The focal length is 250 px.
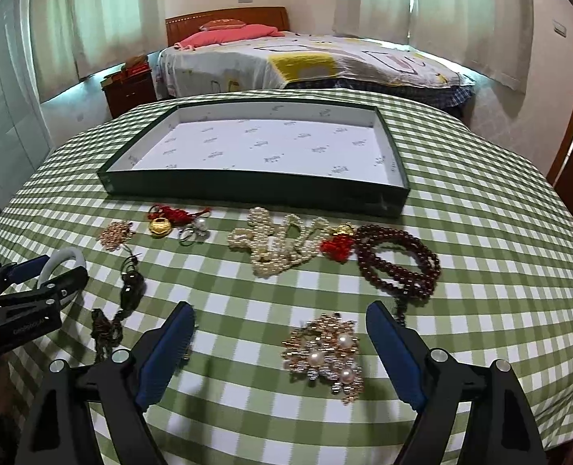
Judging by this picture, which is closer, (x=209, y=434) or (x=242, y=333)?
(x=209, y=434)

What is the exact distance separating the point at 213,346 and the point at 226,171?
135mm

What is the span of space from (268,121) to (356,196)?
225 mm

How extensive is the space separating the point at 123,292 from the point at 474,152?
1.674 feet

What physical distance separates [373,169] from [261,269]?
0.566 feet

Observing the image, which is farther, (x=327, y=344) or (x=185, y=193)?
(x=185, y=193)

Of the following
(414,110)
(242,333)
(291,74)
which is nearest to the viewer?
(242,333)

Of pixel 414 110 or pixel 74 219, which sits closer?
pixel 74 219

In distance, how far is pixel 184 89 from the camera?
4.110 ft

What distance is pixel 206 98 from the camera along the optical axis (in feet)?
1.580

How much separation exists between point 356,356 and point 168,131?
39.9 centimetres

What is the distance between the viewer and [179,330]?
3.38 inches

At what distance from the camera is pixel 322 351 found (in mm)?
125

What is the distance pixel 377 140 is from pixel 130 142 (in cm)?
33.4

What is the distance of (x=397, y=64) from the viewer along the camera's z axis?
84.2 cm

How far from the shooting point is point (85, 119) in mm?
1655

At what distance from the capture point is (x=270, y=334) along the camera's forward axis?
0.143 m

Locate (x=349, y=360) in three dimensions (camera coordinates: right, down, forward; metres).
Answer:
(0.036, 0.072, 0.124)

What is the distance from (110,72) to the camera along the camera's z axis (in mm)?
1522

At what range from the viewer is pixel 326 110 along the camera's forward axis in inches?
13.25

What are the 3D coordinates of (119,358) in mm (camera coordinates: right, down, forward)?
(-54, 40, 60)

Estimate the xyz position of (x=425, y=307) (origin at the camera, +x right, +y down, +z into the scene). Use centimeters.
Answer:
(9.8, 5.2, 15.0)

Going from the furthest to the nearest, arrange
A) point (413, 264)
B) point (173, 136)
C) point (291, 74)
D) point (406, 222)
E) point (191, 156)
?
point (291, 74)
point (173, 136)
point (191, 156)
point (406, 222)
point (413, 264)
